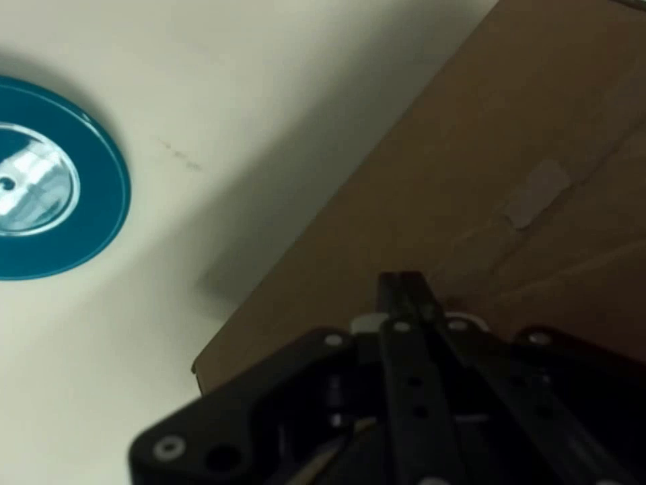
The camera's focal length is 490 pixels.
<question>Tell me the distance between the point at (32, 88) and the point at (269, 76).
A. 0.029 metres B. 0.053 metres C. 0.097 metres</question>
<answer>C. 0.097 metres</answer>
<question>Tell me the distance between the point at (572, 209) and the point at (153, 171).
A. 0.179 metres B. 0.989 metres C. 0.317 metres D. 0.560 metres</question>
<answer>A. 0.179 metres</answer>
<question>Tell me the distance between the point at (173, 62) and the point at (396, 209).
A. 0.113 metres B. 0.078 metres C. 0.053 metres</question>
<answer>A. 0.113 metres</answer>
